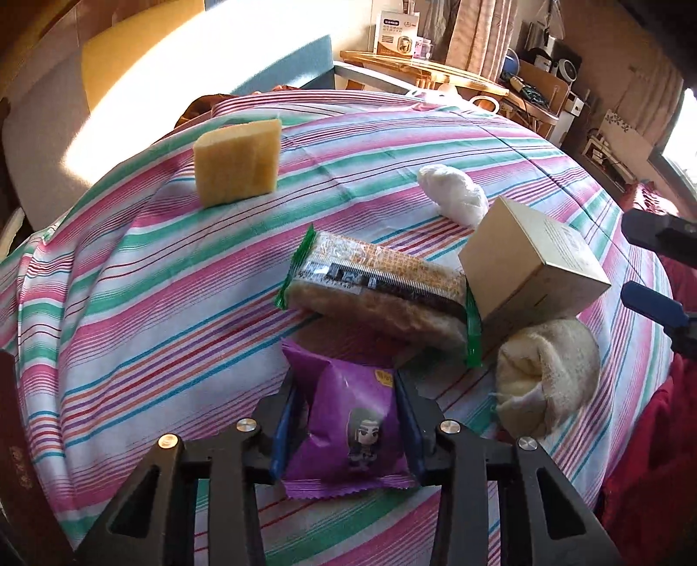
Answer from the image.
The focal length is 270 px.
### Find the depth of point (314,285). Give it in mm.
Depth: 131mm.

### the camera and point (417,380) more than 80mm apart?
Yes.

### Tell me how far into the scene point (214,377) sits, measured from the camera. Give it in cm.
Somewhere near 12.2cm.

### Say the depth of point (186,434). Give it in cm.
10.4cm from the camera.

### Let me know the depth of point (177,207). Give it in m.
Around 0.184m.

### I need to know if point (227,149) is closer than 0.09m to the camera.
No.

